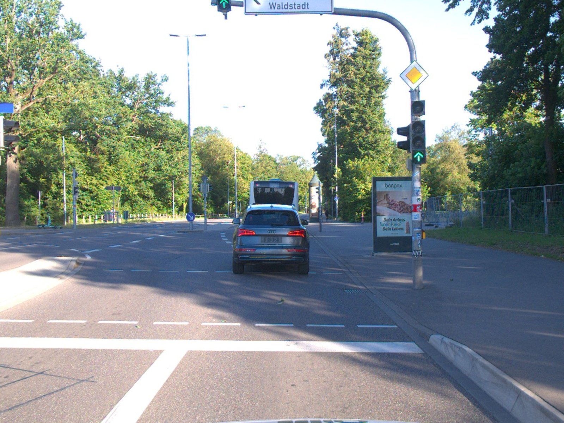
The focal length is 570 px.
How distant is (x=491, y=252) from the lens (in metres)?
16.8

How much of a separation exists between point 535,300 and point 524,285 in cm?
169

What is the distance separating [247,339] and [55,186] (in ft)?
178

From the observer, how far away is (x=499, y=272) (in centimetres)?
1252

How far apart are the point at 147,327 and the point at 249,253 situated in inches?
211

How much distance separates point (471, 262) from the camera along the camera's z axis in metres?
14.8

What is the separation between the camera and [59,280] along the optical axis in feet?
39.8

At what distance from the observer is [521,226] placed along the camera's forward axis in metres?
24.1

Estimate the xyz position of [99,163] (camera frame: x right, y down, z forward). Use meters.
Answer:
(-24.21, -6.12, 75.90)

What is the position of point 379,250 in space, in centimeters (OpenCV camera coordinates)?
(313, 121, 1832)

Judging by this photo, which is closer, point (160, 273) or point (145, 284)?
point (145, 284)

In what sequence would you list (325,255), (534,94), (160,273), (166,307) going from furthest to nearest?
(534,94) > (325,255) > (160,273) > (166,307)

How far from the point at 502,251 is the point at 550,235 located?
18.1 feet

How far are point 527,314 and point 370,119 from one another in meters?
67.9

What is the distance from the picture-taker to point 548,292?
9565 mm

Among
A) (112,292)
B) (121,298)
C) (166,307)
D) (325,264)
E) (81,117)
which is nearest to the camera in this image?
(166,307)

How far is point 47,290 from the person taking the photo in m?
10.6

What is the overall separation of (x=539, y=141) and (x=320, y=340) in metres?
24.3

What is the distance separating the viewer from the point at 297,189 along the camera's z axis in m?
28.6

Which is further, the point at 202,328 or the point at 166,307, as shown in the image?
the point at 166,307

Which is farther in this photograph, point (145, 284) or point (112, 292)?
point (145, 284)

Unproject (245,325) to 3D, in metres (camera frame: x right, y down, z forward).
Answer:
(-0.49, 1.48, 7.75)

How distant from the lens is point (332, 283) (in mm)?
12359
